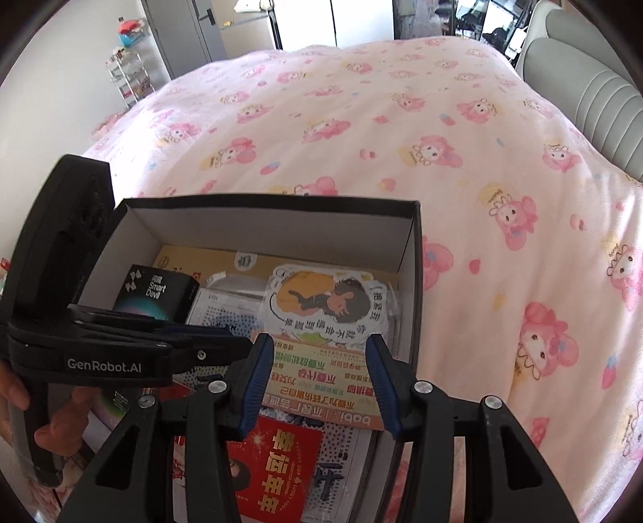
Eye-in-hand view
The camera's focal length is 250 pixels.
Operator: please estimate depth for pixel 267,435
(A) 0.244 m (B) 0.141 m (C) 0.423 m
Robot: B
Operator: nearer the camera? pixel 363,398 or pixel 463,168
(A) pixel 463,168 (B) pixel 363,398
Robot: B
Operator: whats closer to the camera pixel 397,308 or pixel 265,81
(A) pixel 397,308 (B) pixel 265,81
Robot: A
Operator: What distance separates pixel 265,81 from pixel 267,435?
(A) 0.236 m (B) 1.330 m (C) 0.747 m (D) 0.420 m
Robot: C
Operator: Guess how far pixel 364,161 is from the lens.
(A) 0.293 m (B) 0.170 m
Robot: A
